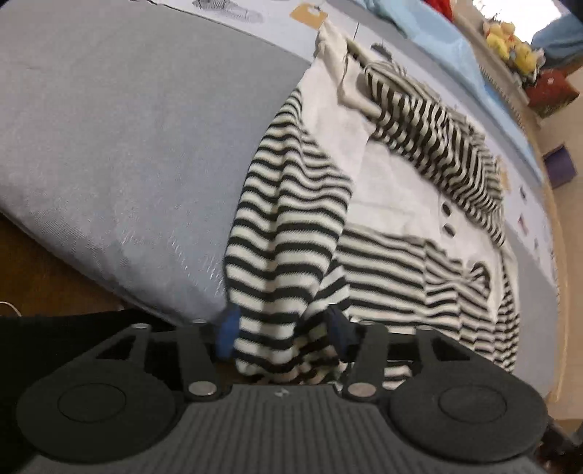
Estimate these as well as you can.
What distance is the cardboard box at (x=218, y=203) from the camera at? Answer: I'd need a view that shows the cardboard box, and this one doesn't.
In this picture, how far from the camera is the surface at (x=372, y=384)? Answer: 2.4 inches
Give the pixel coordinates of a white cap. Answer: I can't find the white cap in this picture.
